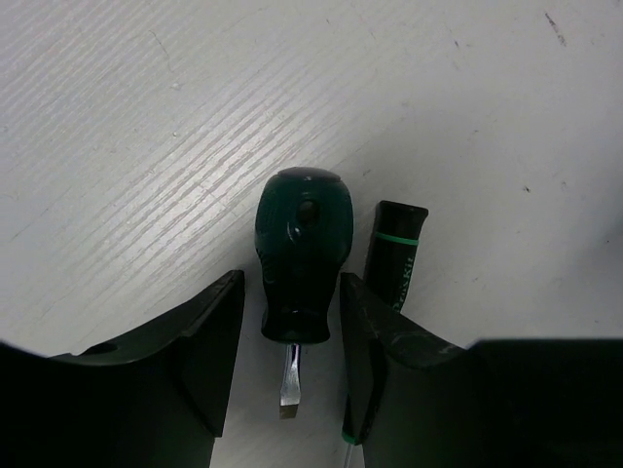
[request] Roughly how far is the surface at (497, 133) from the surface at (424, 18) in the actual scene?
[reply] 0.054m
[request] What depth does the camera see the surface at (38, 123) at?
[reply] Its depth is about 0.139m.
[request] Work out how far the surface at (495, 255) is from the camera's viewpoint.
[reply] The surface at (495, 255) sits about 0.159m away.
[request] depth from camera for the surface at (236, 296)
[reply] 0.137m.
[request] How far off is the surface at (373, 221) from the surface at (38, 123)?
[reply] Straight line: 0.131m.
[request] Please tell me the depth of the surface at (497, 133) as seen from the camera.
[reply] 0.154m or so.
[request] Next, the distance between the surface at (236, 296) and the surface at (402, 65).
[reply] Just about 0.109m.
